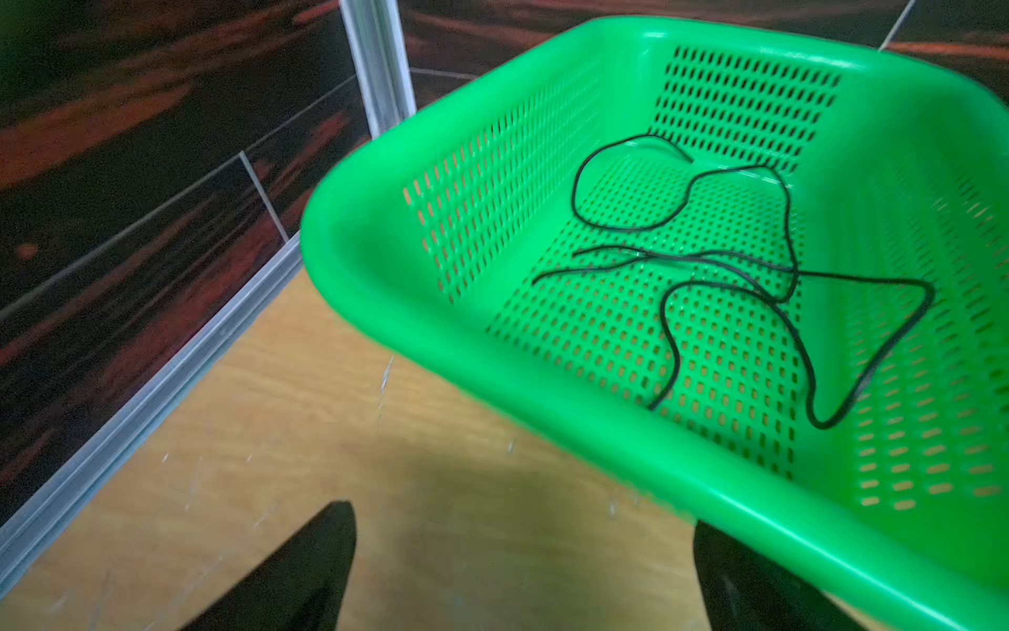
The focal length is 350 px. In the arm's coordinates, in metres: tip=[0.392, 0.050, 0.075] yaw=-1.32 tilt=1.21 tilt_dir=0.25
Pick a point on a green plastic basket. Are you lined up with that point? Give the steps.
Green plastic basket: pixel (874, 505)
Spot straight below the gripper: (514, 576)
Offset right in the picture ≈ 0.142 m
Offset up in the picture ≈ 0.017 m
Picture right, in the arm's axes = (cos(yaw), sin(yaw)) = (cos(-1.32), sin(-1.32)) = (0.248, -0.969)
Picture up, in the arm's axes = (-sin(yaw), cos(yaw)) = (0.969, 0.248)
Move = offset right · picture right + offset up · picture up = 0.142 · (0.248, -0.969) + 0.017 · (0.969, 0.248) = (0.052, -0.133) m
Goal = tip + move = (0.392, 0.050) + (0.052, -0.133) = (0.444, -0.083) m
Length of the move = √(0.052² + (-0.133)²) = 0.143 m
Lined up (within 0.02 m)? 0.143 ≥ 0.02, so no
